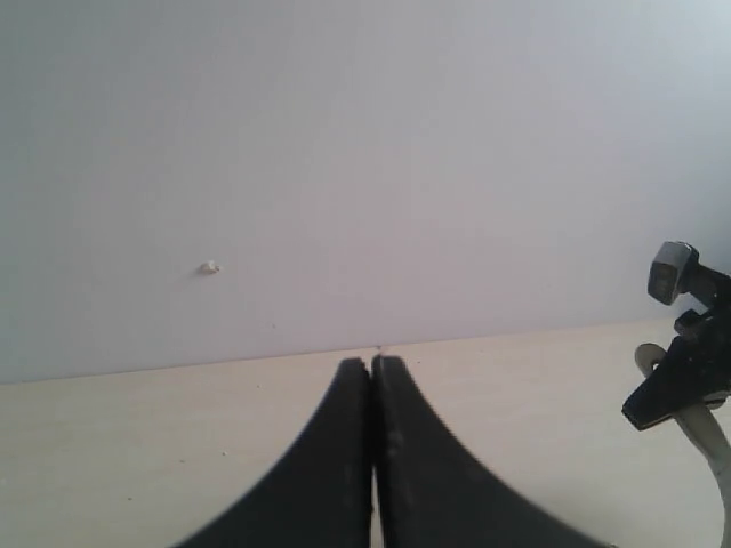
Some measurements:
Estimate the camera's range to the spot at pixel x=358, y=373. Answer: 10.7 centimeters
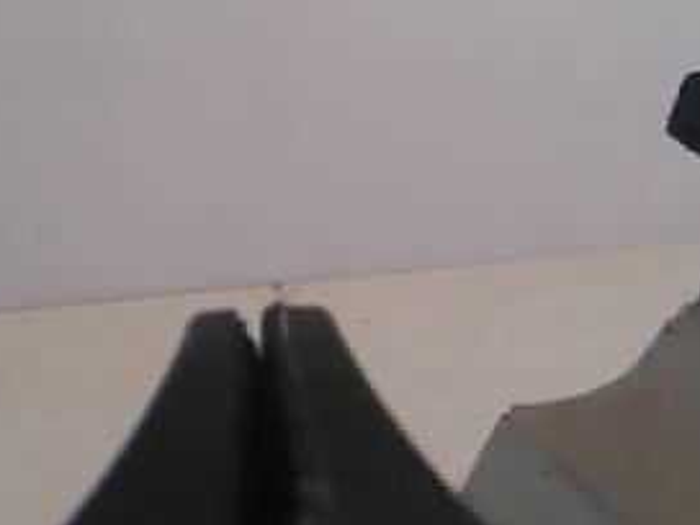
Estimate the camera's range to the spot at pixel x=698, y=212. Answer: 94.1 centimeters
